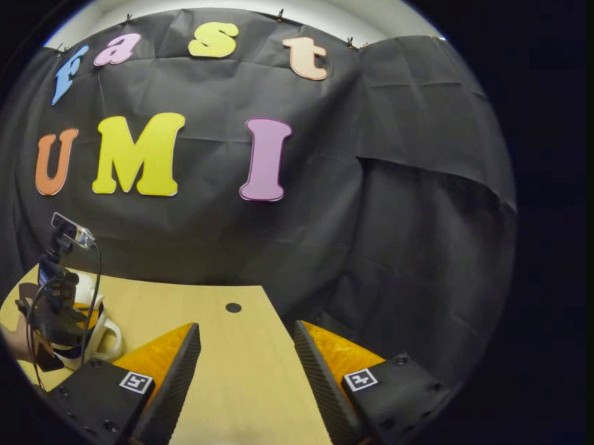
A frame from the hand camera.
In the real scene, point x=315, y=99 and point x=161, y=164 are separated by 65.2 cm, point to point.
The depth of point x=336, y=220 minus the depth of point x=161, y=164 comes out to 30.8 cm.
Comparing point x=134, y=169 with point x=366, y=99, the object at greater depth is point x=366, y=99.
The camera's distance to point x=114, y=93 comes out to 54.2 cm.
Point x=134, y=169 and point x=336, y=220 are 81.3 cm apart.
Going straight from point x=154, y=140 to point x=366, y=99 covers 91.9 cm.
Of point x=315, y=99 and point x=154, y=140, the more remote from the camera is point x=315, y=99.
